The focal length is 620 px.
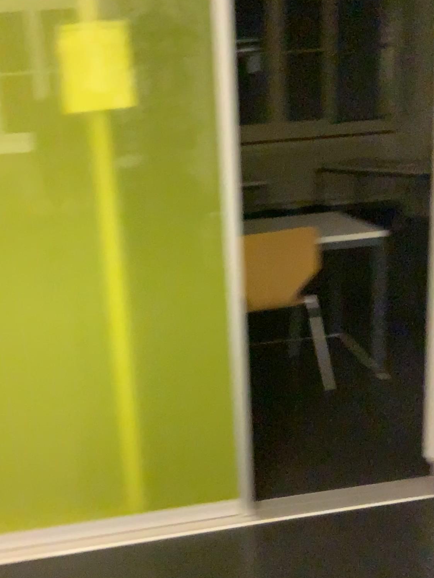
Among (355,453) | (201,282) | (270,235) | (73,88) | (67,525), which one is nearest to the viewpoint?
(73,88)

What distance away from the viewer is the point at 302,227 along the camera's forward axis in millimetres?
2761

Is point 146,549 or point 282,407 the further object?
point 282,407

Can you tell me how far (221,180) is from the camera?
182 centimetres

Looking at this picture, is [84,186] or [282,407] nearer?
[84,186]

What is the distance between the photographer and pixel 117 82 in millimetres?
1723

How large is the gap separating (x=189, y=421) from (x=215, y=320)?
14.3 inches

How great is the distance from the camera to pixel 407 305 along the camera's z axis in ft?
13.0

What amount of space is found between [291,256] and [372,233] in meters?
0.44

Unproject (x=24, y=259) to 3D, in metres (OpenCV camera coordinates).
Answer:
(-0.57, -0.09, 1.82)

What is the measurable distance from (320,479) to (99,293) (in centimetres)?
109

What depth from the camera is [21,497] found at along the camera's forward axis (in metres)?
2.02

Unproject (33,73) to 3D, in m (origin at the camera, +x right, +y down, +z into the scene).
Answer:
(-0.51, -0.59, 1.68)

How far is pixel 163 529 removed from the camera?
210 centimetres

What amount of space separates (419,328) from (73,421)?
231 cm

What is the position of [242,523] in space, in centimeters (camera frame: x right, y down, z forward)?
(8, 78, 212)

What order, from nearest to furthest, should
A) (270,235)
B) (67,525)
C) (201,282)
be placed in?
(201,282), (67,525), (270,235)

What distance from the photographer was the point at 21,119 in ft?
5.60

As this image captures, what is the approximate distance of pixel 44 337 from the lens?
189 centimetres

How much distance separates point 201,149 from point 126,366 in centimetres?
72

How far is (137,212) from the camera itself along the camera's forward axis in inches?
72.4

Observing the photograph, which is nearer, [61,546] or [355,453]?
[61,546]

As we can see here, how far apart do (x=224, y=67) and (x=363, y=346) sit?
6.92 ft
